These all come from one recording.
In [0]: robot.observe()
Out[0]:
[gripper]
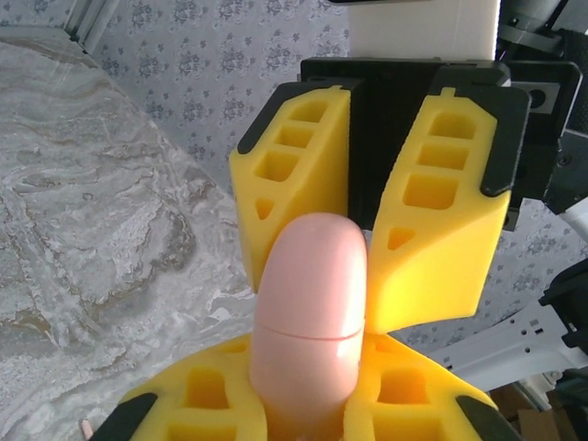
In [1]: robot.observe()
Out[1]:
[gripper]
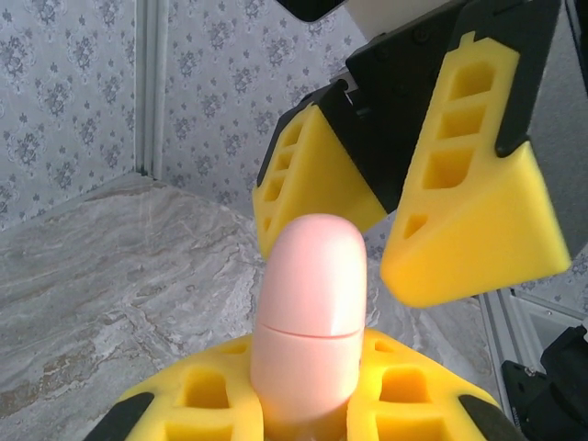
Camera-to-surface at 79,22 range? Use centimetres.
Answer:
53.8 centimetres
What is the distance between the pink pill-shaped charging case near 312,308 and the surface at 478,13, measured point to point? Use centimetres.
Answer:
8.6 centimetres
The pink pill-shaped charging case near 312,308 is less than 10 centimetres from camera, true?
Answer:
yes
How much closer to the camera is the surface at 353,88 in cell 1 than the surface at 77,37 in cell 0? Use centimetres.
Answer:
52.2 centimetres
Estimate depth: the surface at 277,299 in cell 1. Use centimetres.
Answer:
6.2 centimetres
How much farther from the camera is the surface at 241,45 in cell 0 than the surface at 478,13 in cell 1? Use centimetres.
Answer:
53.7 centimetres
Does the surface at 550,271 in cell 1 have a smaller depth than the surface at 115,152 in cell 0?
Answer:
yes
